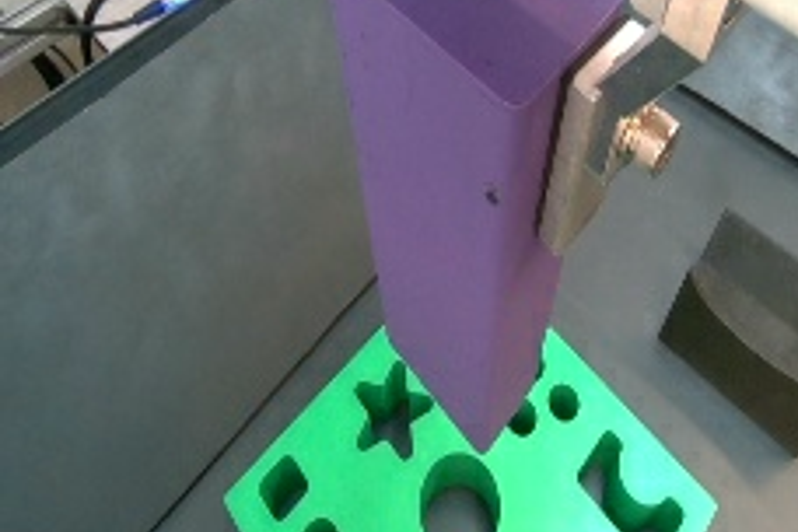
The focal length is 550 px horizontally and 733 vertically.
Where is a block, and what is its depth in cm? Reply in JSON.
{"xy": [586, 526], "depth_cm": 34.6}
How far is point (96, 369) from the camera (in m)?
0.371
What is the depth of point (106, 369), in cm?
37.5
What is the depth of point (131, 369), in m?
0.383
